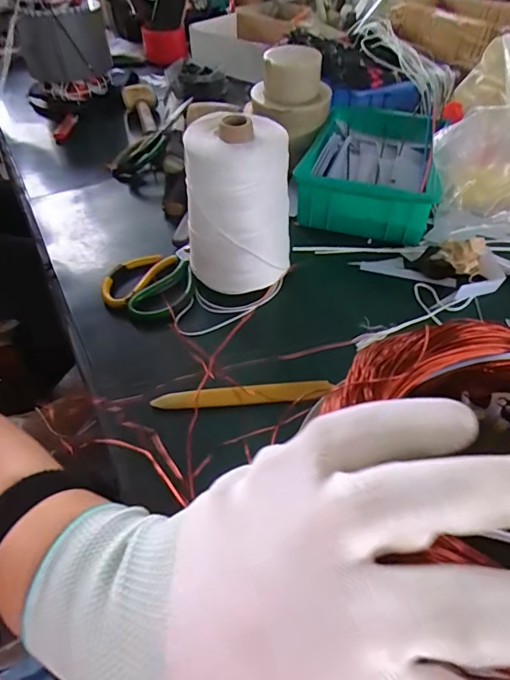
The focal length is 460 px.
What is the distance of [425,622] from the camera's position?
0.361 ft

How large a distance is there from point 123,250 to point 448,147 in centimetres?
41.7

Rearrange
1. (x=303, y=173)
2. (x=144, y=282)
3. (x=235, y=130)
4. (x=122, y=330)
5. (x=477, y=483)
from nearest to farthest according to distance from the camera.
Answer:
(x=477, y=483)
(x=235, y=130)
(x=122, y=330)
(x=144, y=282)
(x=303, y=173)

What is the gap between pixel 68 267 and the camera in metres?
0.551

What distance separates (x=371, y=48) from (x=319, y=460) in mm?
846

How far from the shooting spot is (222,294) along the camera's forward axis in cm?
53.0

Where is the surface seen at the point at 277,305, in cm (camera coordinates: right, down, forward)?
(2.6, -3.9, 52.4)

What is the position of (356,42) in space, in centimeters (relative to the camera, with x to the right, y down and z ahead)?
(17.2, -50.7, 77.7)

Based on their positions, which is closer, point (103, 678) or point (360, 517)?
point (360, 517)

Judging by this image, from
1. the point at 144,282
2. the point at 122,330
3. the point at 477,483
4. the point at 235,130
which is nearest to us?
the point at 477,483

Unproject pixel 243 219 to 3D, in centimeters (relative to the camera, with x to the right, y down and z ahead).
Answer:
(-1.1, -11.9, 45.2)

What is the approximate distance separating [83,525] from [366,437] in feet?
0.405

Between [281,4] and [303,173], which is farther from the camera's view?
[281,4]

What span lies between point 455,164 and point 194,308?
36.4cm

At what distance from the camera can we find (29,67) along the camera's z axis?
899mm

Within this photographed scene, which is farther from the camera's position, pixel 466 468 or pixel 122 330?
pixel 122 330

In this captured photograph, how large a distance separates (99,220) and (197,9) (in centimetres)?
86.3

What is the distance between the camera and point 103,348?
46.7cm

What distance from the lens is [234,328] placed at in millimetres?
501

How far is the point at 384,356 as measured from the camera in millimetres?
203

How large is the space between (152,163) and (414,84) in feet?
1.458

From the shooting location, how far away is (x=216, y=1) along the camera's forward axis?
49.54 inches

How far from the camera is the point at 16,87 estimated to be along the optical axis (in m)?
0.931
